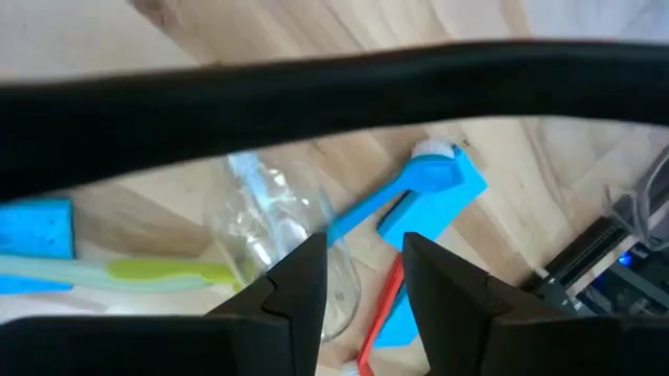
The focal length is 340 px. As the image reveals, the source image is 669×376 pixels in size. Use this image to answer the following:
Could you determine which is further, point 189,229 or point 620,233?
point 620,233

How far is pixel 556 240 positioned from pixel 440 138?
320 mm

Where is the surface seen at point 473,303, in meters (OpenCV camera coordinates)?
(0.025, 0.021, 0.063)

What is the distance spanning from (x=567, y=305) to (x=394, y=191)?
45.9cm

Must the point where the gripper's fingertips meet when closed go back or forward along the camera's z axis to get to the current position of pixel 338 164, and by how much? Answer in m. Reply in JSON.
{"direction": "forward", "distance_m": 0.151}

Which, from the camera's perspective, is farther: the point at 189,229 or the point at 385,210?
the point at 385,210

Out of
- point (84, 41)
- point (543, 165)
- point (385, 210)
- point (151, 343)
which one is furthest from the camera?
point (543, 165)

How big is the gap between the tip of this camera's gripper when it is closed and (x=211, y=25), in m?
0.151

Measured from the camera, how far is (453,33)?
0.242 metres

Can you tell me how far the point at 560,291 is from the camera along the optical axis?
20.11 inches

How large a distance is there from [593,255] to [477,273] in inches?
22.33

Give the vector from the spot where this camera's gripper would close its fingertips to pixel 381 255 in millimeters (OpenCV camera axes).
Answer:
(34, 45, 230)

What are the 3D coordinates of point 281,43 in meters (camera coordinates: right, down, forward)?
(-0.032, -0.087, 0.199)

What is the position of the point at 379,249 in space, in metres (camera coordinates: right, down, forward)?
(0.043, 0.057, 0.333)

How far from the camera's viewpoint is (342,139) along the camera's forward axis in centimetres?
25.1

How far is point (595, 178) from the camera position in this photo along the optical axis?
430 millimetres

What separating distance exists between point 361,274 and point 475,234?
146mm

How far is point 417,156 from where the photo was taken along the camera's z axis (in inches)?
10.72

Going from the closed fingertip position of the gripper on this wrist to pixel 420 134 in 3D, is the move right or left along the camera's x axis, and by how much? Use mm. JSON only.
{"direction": "right", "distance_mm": 59}

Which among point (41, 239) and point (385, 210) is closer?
point (41, 239)

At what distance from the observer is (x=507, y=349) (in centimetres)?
5.3

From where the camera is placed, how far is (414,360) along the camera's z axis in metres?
0.500

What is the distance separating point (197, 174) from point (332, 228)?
0.113 meters

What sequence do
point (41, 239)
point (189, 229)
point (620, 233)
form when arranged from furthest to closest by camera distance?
point (620, 233) > point (189, 229) > point (41, 239)

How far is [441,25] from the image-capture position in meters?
0.234

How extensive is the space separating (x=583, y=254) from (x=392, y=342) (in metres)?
0.325

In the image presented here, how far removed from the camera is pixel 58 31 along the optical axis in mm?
157
